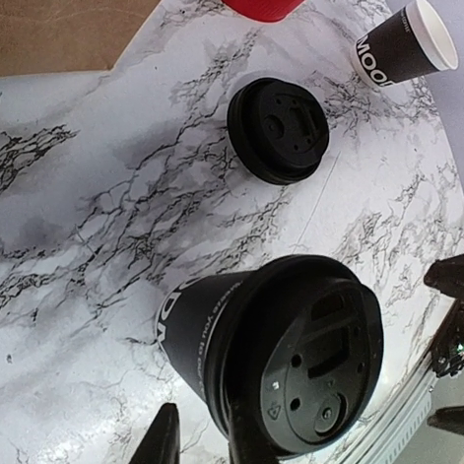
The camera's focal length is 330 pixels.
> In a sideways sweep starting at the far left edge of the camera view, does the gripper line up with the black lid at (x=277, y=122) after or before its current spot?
after
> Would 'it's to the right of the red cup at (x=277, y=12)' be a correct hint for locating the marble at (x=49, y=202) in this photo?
no
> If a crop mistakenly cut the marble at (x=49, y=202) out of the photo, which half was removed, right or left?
left
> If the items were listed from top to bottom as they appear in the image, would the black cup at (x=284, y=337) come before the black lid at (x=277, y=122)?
no
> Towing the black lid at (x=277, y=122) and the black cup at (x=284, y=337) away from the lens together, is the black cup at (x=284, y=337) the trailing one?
yes
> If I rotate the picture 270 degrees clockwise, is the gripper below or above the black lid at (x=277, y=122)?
below
